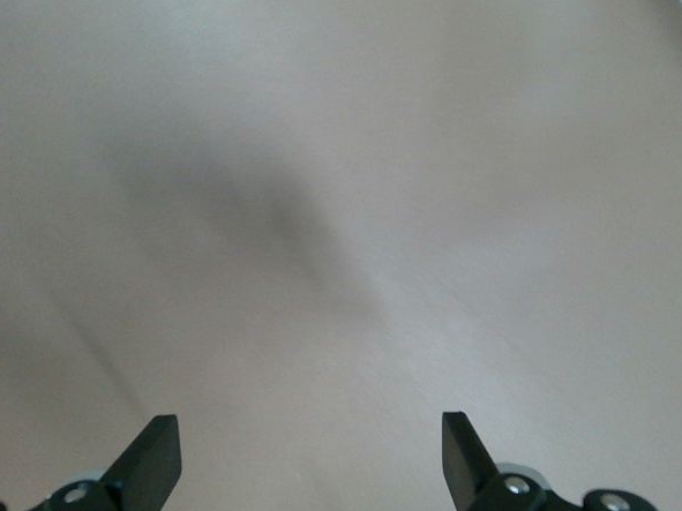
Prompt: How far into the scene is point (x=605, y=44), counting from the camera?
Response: 29.5 cm

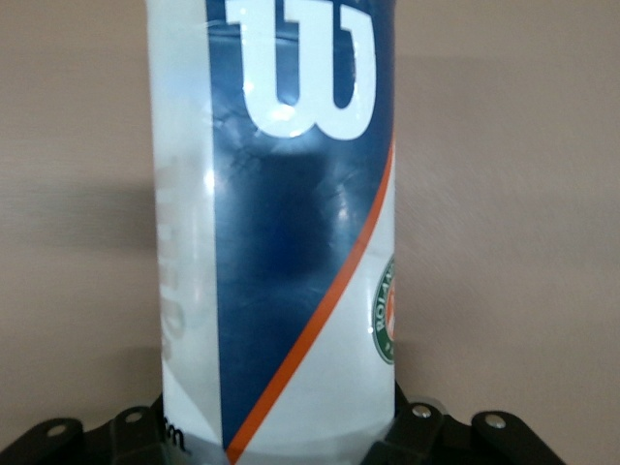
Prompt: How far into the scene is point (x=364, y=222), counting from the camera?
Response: 9.5 cm

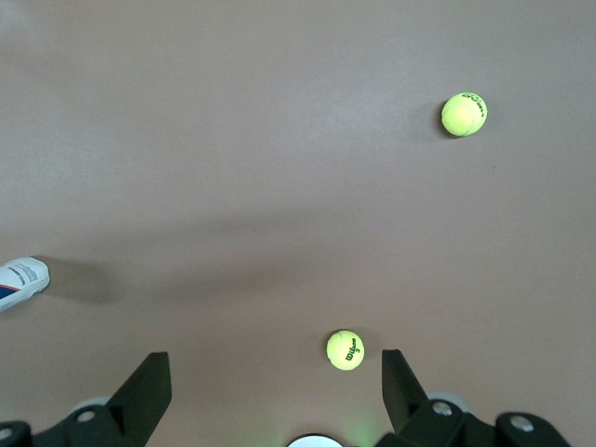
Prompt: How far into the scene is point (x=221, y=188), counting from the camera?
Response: 64.4 cm

